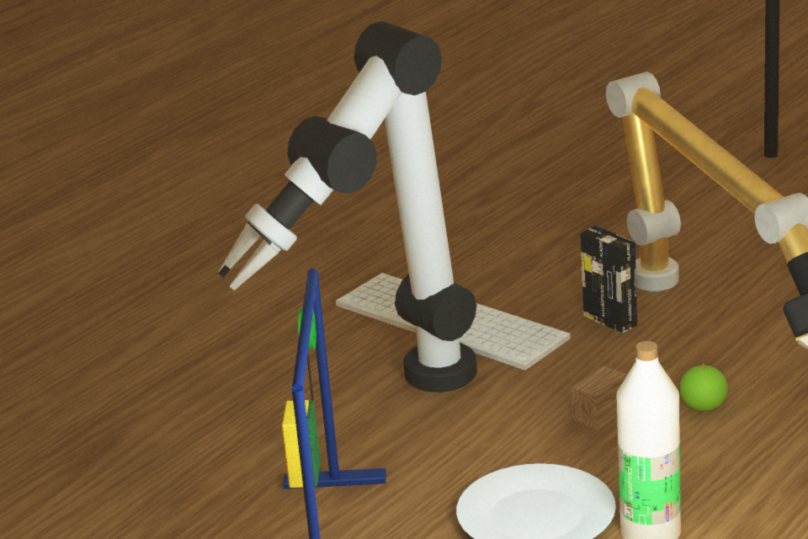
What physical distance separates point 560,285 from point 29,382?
0.97 meters

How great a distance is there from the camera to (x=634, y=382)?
9.038ft

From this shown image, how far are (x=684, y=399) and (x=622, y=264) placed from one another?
0.31m

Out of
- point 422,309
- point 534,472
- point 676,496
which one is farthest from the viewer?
point 422,309

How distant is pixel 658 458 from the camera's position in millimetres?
2782

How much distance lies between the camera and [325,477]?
306.0 centimetres

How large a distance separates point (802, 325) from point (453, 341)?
578 millimetres

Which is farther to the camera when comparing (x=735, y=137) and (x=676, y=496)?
(x=735, y=137)

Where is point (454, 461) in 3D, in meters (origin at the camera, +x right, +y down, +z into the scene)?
(0.079, 0.302, 3.098)

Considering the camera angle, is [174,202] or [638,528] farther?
[174,202]

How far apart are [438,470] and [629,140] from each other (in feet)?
2.49

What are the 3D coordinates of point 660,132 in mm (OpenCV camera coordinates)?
(442, -236, 3386)

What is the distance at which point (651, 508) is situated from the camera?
2.82 meters

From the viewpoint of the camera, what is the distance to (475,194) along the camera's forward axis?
398.1 cm

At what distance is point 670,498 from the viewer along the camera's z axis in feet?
9.26

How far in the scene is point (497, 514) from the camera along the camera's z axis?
2948 millimetres

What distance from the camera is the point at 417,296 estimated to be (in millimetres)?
3246
